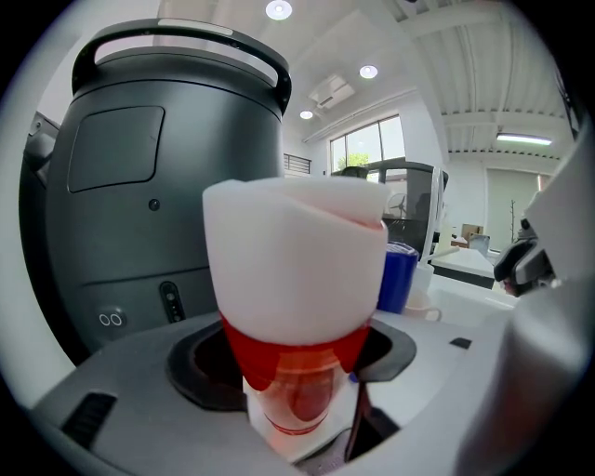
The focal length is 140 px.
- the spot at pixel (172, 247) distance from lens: 6.2 inches
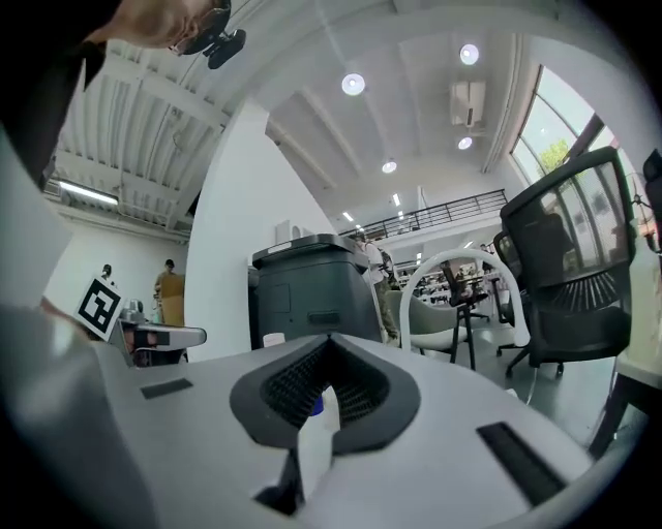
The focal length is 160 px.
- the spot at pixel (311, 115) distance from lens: 139.0 inches
